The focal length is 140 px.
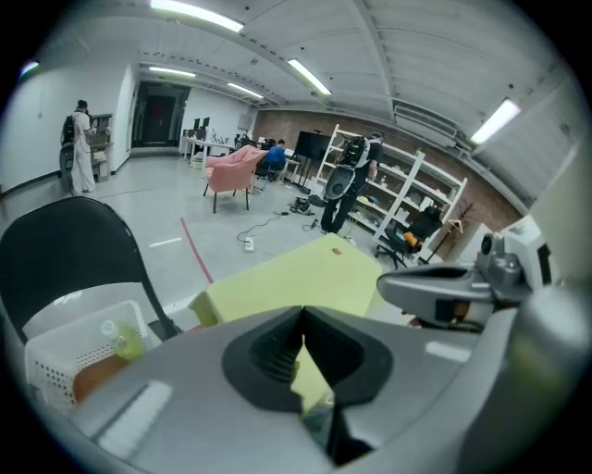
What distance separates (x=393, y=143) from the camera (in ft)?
8.53

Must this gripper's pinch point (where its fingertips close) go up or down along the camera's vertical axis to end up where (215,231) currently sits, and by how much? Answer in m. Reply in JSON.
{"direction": "up", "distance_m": 0.110}

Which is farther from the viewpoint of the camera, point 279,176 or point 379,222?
point 279,176

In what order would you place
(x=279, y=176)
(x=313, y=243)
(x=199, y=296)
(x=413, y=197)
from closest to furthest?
(x=199, y=296) → (x=313, y=243) → (x=413, y=197) → (x=279, y=176)

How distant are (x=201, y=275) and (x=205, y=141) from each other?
2797 millimetres

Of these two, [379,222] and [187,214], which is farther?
[379,222]

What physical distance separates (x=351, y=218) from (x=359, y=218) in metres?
0.26

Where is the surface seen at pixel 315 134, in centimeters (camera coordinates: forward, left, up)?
(332.7, -42.0, 283.4)

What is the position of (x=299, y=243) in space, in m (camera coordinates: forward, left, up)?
(1.647, 0.016, -0.078)

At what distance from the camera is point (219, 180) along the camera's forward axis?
1.45m

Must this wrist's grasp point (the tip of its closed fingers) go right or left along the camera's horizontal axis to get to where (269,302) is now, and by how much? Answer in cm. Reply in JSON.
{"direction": "left", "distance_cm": 12.0}

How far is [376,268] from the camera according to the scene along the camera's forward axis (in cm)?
91.7

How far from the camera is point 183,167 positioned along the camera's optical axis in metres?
2.69

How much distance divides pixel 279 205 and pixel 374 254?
1836 millimetres

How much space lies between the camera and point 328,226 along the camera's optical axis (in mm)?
2085

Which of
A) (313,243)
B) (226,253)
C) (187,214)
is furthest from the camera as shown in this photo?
(187,214)

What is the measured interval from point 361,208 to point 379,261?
1878mm

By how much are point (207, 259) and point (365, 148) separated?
6.723 feet

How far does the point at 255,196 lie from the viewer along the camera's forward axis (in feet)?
8.06

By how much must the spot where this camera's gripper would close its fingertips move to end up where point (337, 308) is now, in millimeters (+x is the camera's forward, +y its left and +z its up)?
(429, -145, -247)

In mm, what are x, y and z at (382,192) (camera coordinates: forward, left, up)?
(2992, -1967, 1092)

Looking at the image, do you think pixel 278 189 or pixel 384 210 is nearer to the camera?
pixel 384 210

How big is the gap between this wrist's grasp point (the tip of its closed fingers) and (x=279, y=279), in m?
0.49

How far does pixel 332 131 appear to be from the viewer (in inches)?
133.70

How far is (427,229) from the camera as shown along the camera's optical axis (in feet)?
5.54

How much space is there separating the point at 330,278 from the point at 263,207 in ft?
5.86

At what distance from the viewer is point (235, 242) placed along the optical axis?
51.05 inches
